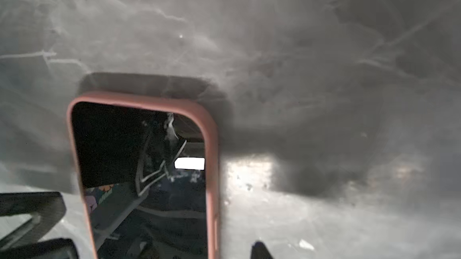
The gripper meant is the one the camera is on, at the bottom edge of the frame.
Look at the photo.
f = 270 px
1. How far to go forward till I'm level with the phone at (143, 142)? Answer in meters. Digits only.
0.040
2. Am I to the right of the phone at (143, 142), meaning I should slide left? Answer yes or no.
yes
